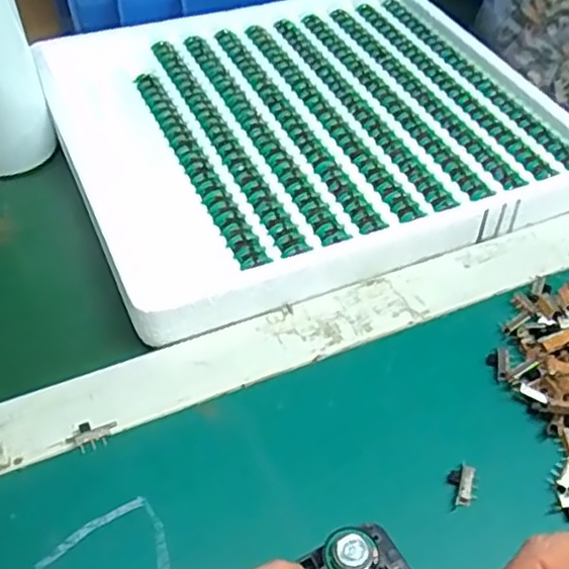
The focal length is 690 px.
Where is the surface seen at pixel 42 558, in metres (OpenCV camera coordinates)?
(-0.099, 0.113, 0.280)

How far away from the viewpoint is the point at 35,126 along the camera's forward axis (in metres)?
0.456

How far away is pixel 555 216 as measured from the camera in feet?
1.417

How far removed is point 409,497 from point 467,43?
38.1 centimetres

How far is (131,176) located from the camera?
421mm

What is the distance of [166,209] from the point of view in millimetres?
403

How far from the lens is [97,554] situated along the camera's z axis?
283 millimetres

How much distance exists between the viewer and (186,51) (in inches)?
20.86

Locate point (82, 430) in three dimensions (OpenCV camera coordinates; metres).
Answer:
(-0.094, 0.068, 0.319)

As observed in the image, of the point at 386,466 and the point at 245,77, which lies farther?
the point at 245,77

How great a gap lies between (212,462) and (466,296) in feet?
0.563

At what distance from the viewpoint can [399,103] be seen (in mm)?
487

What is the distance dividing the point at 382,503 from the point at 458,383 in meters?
0.079

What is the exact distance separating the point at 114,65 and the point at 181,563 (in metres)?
0.368

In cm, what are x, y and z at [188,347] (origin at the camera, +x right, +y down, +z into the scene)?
(-5.0, 3.3, 35.7)

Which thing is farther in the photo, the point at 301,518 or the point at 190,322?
the point at 190,322

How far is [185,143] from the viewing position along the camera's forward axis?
17.65 inches

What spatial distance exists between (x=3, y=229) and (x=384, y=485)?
0.922 ft

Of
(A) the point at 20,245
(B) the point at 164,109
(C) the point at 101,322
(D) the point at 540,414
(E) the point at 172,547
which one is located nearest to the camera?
(E) the point at 172,547

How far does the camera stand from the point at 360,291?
0.387m

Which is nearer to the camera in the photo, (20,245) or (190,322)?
(190,322)

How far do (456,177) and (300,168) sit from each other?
9.8 centimetres

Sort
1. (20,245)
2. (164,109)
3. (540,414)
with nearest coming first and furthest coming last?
(540,414) < (20,245) < (164,109)
